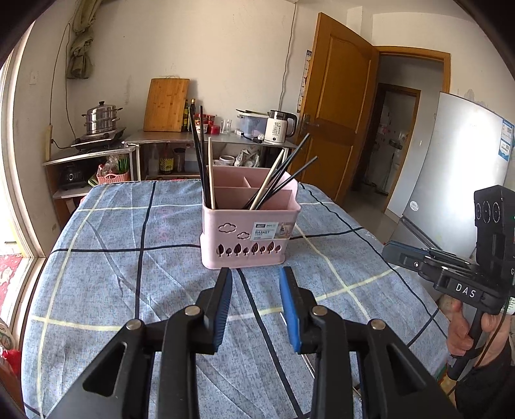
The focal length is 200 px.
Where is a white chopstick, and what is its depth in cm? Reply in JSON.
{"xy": [261, 191], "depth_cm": 25.8}
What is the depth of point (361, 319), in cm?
25.1
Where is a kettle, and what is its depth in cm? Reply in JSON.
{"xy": [277, 124], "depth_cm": 119.1}
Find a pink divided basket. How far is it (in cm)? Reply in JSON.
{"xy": [229, 242], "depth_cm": 29.2}
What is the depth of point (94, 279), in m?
0.22
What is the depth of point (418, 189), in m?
0.76
